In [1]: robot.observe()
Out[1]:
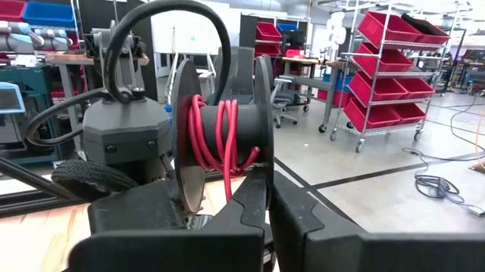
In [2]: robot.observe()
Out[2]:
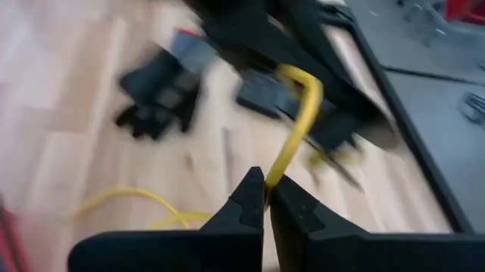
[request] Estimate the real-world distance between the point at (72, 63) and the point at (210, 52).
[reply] Looks like 8.3 inches.
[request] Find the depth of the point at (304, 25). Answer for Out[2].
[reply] I'd say 5.2 inches.
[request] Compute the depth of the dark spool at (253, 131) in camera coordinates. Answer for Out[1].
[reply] 4.5 inches.
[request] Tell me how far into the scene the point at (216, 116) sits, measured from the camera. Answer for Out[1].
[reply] It's about 4.6 inches away.
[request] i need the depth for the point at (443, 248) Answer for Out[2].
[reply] The point at (443, 248) sits about 1.4 inches away.
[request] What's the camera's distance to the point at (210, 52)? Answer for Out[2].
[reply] The point at (210, 52) sits about 16.9 inches away.
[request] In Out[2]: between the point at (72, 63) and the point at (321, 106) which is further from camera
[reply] Farther: the point at (72, 63)
